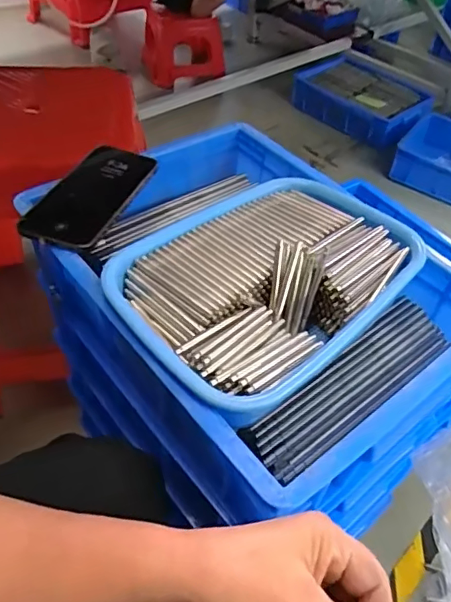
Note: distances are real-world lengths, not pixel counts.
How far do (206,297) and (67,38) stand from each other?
175.9 centimetres

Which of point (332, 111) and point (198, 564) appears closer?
point (198, 564)

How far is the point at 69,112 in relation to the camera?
741 millimetres

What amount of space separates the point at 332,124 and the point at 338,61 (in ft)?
1.177

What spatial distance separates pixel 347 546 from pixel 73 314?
1.144ft

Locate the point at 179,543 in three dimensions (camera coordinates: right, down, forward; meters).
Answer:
(-0.025, 0.132, 0.288)

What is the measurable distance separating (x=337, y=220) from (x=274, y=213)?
67 mm

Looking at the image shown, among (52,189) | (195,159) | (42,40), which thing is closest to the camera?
(52,189)

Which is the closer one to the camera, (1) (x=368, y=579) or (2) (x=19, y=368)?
(1) (x=368, y=579)

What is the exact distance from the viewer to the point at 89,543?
29.1 cm

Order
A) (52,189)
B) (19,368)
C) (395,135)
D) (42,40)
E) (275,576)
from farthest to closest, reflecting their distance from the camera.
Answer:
(42,40), (395,135), (19,368), (52,189), (275,576)

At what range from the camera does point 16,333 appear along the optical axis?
1230 mm

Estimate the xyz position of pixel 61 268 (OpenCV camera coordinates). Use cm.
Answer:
(-15.1, -3.0, 48.9)

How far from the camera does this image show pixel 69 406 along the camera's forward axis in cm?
91.9

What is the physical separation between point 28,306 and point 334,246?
0.872 metres

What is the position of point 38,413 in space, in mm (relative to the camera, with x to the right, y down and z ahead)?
(-322, 193, 921)

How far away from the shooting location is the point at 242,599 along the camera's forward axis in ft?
0.862

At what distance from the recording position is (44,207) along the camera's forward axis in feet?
1.674

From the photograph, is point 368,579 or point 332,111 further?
point 332,111

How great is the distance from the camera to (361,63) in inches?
73.82

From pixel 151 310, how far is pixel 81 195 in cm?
15.1

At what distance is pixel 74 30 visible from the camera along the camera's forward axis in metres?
1.788

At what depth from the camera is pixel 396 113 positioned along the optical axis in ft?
5.301
